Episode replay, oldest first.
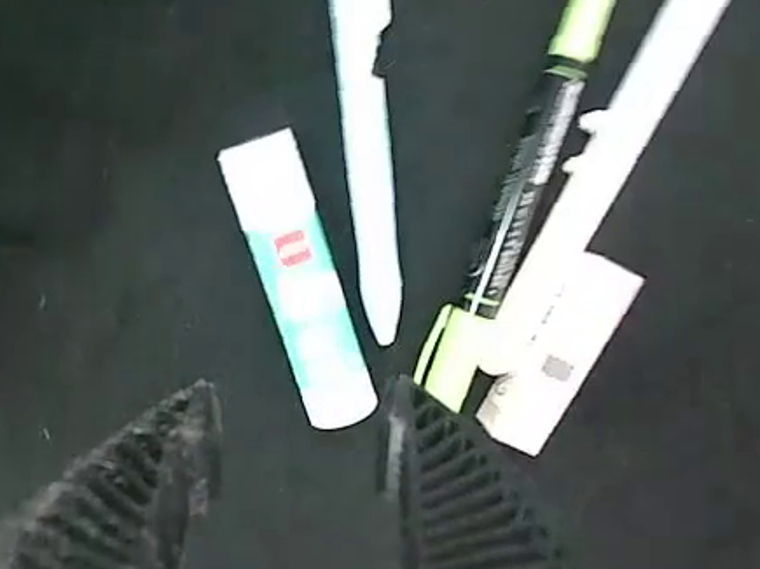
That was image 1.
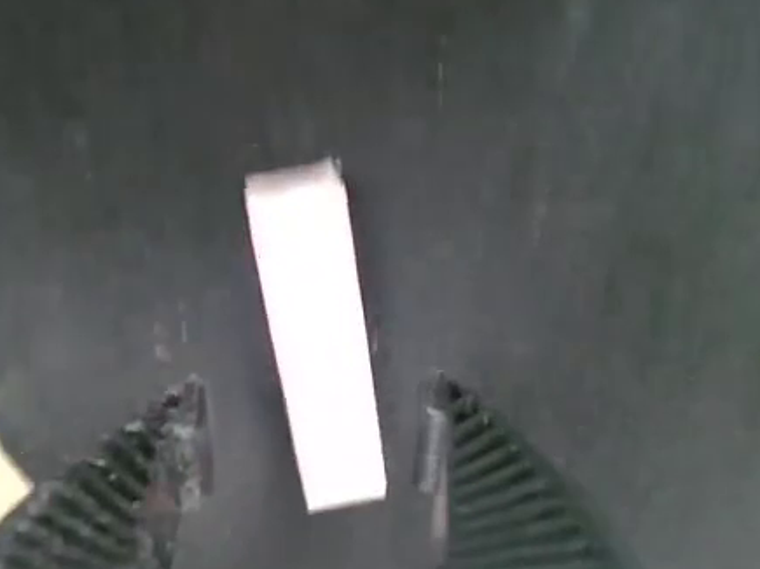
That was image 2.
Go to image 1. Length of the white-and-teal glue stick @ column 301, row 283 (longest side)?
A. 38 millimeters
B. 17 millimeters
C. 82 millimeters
C.

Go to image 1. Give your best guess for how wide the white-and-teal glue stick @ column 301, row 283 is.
20 millimeters.

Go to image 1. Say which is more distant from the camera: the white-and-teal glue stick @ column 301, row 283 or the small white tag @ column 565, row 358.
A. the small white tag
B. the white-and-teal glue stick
A.

